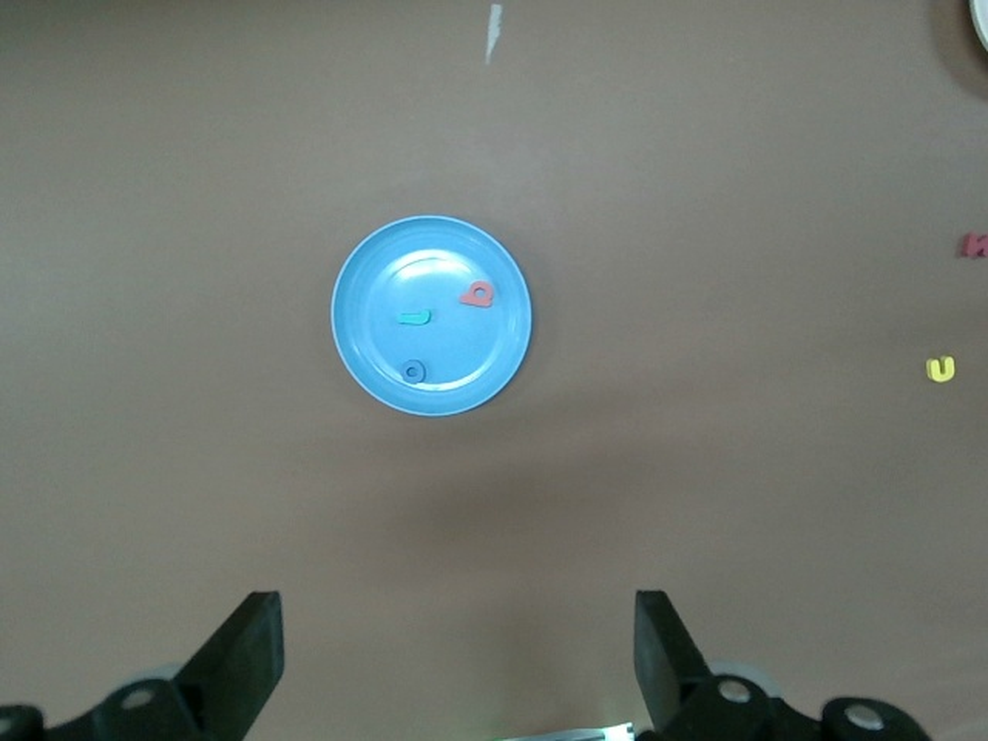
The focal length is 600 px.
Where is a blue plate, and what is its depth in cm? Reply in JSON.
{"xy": [429, 309], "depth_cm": 60.7}
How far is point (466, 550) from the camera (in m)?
0.655
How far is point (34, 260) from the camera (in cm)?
60.6
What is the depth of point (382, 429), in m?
0.634
